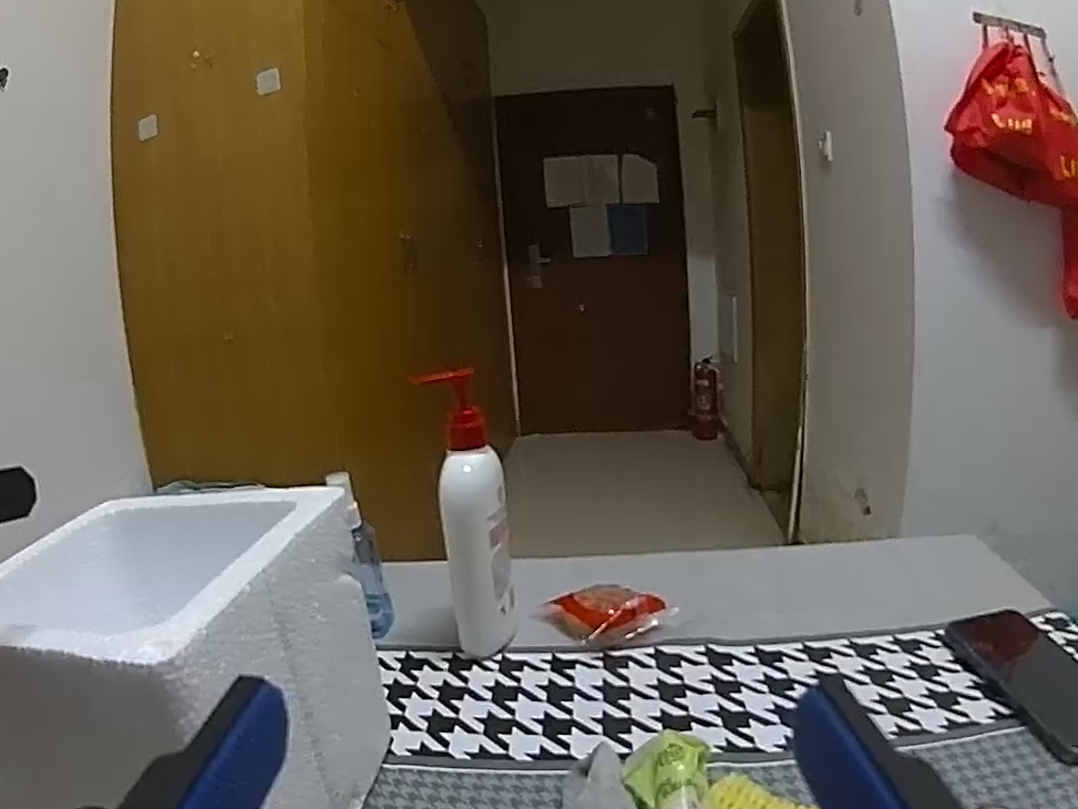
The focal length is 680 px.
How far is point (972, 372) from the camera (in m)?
1.218
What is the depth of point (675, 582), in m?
0.565
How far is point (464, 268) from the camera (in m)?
2.887
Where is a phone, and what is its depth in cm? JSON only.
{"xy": [1064, 704], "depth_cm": 31.9}
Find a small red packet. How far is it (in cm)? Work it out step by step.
Location: (602, 614)
Edge pixels: (556, 626), (663, 599)
Span in the image = √((663 − 556)² + (626 − 599)²) = 110 px
Physical span ≈ 8.2 cm
Distance from the camera = focal length × physical span ÷ span in the image = 680 × 8.2 ÷ 110 = 50.7 cm
